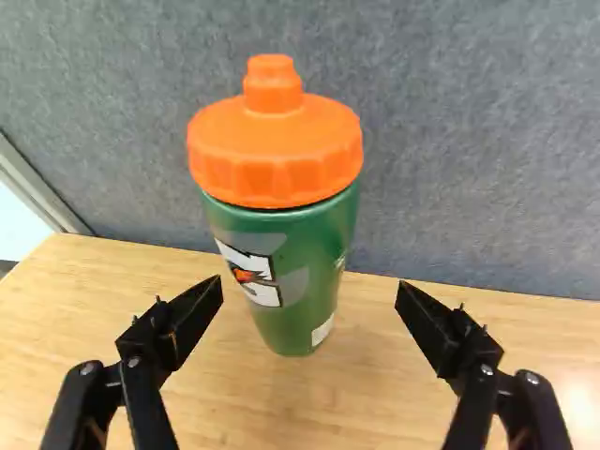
> What's the distance from my viewpoint to pixel (524, 54)?
0.128 meters
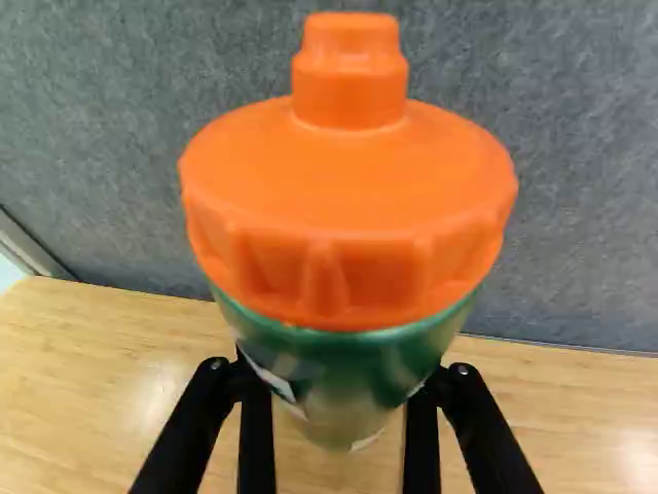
> What's the distance from my viewpoint to pixel (484, 41)?
0.104 meters
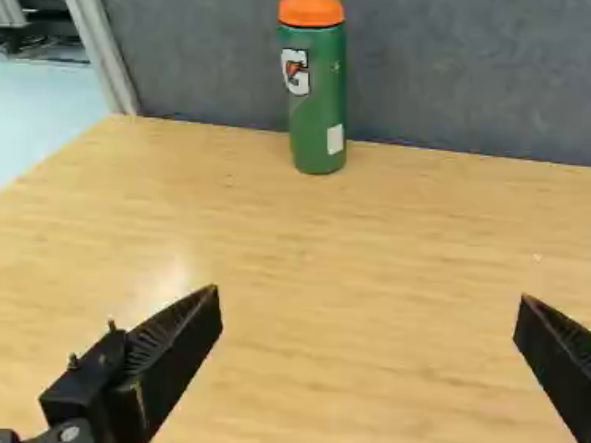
> What's the distance from my viewpoint to pixel (243, 402)?
0.297 meters
